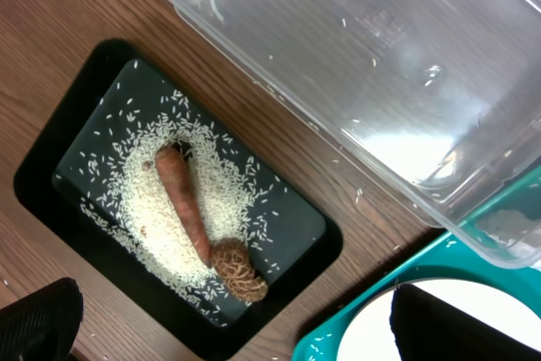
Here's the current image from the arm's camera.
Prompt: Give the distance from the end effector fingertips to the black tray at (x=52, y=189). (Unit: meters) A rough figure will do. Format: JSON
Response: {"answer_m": 0.32}

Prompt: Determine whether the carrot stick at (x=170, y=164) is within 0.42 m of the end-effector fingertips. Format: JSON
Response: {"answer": true}

